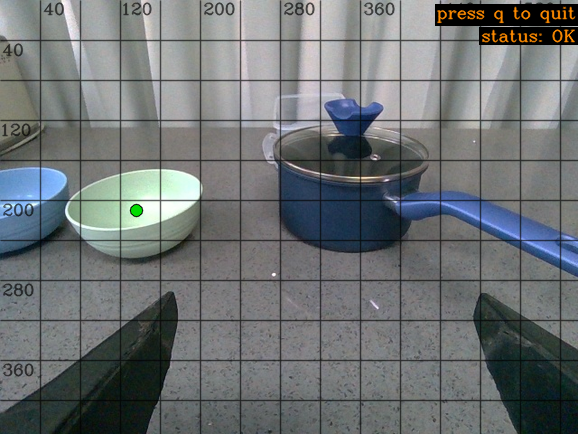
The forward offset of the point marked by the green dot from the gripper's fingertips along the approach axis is 31 centimetres.
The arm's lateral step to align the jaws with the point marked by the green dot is 19 centimetres left.
